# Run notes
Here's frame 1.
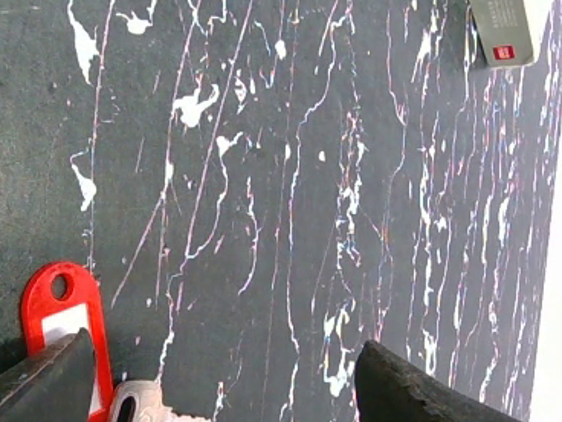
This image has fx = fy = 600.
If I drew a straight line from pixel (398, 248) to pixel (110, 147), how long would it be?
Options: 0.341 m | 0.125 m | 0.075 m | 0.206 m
0.206 m
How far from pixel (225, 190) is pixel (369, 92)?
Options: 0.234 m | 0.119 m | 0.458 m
0.119 m
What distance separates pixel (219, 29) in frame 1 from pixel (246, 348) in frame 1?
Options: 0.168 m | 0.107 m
0.107 m
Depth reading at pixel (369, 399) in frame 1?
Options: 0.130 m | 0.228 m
0.130 m
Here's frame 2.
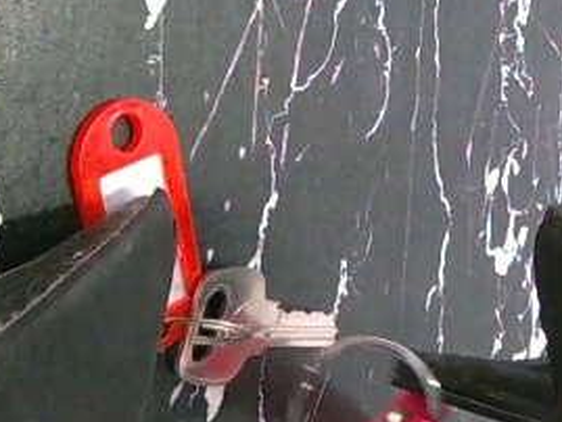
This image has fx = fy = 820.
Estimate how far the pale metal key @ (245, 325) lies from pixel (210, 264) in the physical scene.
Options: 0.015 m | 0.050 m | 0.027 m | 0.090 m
0.015 m
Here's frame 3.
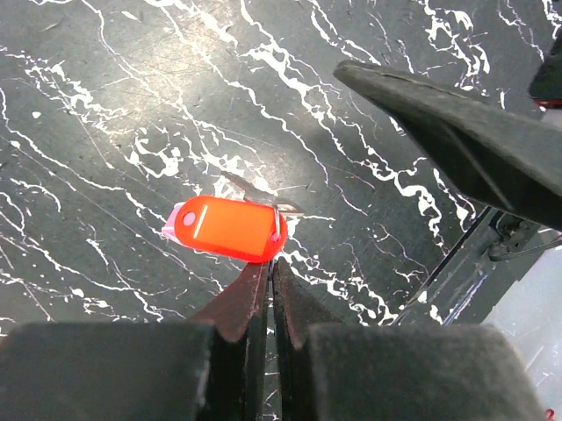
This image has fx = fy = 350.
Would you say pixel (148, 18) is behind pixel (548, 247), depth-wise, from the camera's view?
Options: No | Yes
No
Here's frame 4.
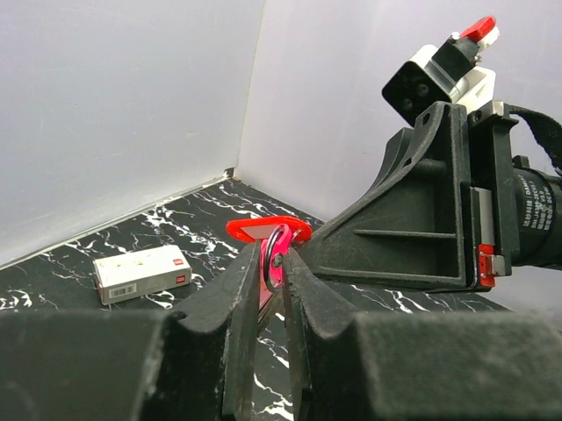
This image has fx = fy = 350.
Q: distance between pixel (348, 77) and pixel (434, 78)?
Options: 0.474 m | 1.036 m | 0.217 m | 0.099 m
0.474 m
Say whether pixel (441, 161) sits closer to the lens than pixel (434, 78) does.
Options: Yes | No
Yes
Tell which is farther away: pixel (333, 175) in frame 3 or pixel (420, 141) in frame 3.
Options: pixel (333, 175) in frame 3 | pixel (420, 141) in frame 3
pixel (333, 175) in frame 3
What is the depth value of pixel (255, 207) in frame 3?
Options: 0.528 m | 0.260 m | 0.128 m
0.128 m
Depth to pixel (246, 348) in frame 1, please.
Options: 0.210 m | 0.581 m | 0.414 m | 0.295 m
0.210 m
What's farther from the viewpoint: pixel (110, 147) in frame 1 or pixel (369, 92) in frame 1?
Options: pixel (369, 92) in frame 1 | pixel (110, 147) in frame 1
pixel (369, 92) in frame 1
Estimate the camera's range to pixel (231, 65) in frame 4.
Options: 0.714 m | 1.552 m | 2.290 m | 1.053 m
0.714 m
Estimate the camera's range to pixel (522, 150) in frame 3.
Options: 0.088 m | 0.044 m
0.088 m
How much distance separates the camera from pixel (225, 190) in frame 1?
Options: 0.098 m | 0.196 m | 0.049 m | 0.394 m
0.196 m
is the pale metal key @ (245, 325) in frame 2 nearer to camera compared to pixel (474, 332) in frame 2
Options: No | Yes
Yes
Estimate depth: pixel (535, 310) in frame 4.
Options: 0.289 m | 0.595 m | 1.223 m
0.595 m
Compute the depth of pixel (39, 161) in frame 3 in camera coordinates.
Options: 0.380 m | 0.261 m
0.261 m
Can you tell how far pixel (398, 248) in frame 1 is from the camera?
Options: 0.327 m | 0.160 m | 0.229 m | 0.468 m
0.327 m
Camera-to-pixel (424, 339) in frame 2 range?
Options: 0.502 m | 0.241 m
0.241 m
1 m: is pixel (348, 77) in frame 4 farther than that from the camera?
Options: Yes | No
No
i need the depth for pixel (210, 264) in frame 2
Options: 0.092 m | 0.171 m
0.171 m
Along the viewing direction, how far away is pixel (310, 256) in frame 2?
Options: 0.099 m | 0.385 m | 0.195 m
0.195 m
